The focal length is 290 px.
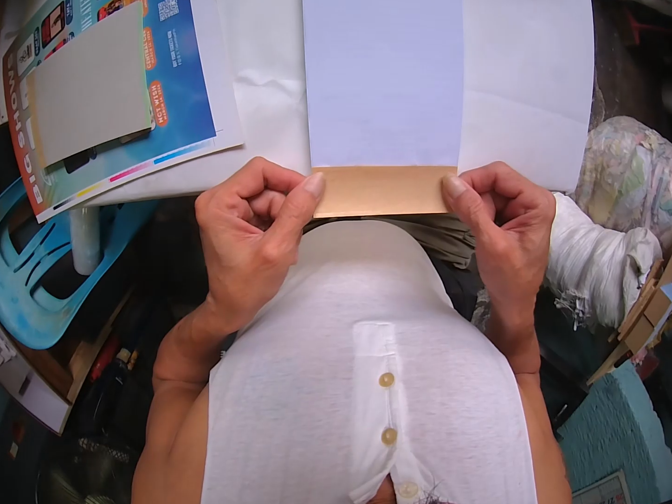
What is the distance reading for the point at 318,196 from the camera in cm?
18.7

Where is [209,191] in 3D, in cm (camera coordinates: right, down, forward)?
(-8.3, -3.8, 17.0)

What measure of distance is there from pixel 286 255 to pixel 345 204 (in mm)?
56

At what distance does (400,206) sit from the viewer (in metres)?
0.199

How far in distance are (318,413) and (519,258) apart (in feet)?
0.566

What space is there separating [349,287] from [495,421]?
0.190 m

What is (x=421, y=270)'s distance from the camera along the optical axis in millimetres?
366

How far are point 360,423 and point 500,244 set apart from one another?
0.150 meters

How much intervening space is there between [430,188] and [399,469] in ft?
0.640

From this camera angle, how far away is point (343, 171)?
0.191 metres

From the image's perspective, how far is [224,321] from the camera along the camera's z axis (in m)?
0.204

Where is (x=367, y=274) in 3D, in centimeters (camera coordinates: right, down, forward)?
(3.4, 2.4, 31.0)

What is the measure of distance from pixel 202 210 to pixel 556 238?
4.454 ft

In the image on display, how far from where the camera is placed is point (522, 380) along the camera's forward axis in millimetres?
278

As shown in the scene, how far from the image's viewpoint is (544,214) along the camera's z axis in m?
0.160

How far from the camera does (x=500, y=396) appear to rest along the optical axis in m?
0.183

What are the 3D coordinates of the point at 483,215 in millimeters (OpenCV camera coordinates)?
(101, -24, 176)

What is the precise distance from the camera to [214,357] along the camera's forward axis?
25.9 centimetres
